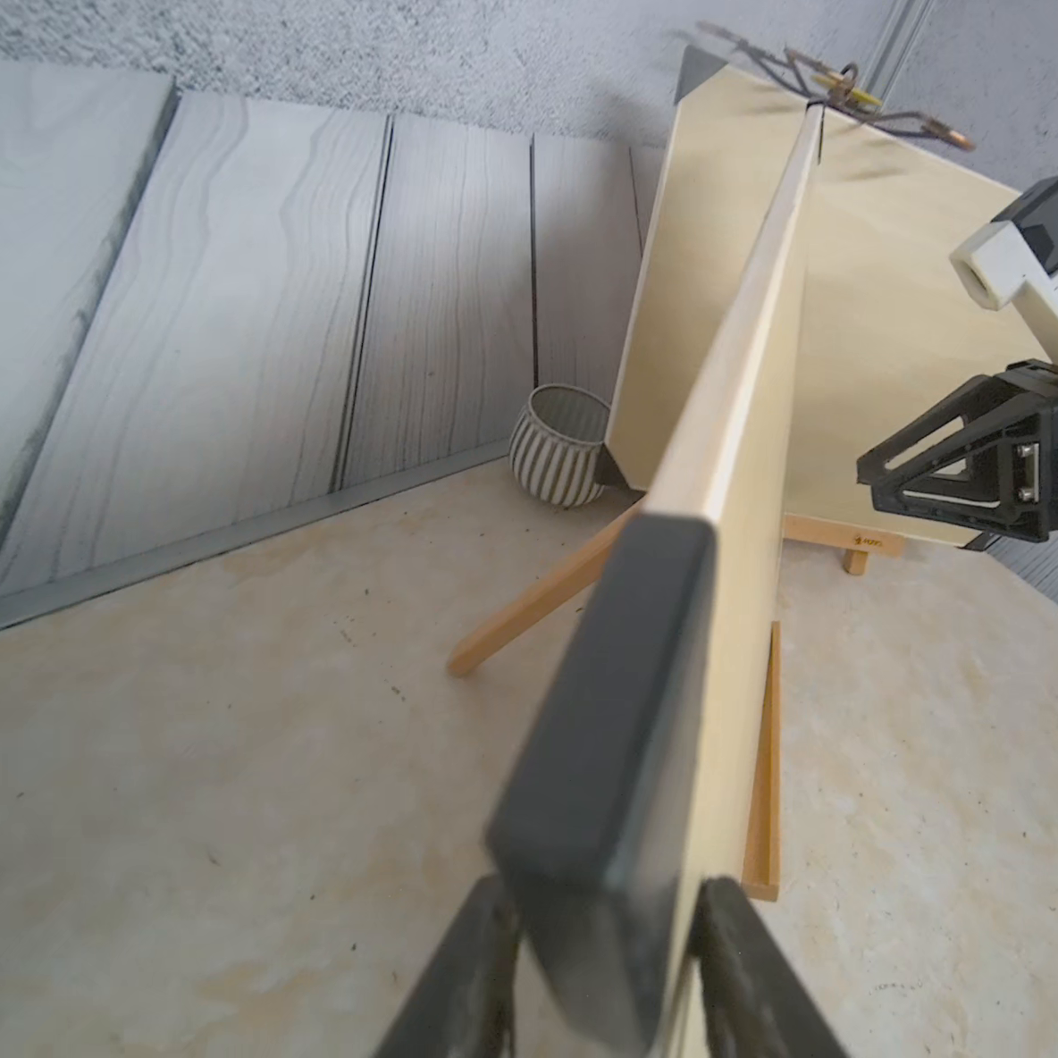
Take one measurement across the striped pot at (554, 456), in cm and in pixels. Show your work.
Physical size ≈ 8.3 cm
Edge pixels: (510, 442), (603, 448)
Size in the image = √((603 − 510)² + (448 − 442)²) = 93 px
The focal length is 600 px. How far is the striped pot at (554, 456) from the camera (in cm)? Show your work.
Depth = focal length × physical size ÷ size in the image = 600 × 8.3 ÷ 93 = 53.5 cm
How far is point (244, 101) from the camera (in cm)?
31.3
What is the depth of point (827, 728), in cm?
46.9
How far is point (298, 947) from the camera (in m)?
0.275
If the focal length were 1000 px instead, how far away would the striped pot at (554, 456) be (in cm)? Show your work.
Depth = focal length × physical size ÷ size in the image = 1000 × 8.3 ÷ 93 = 89.2 cm
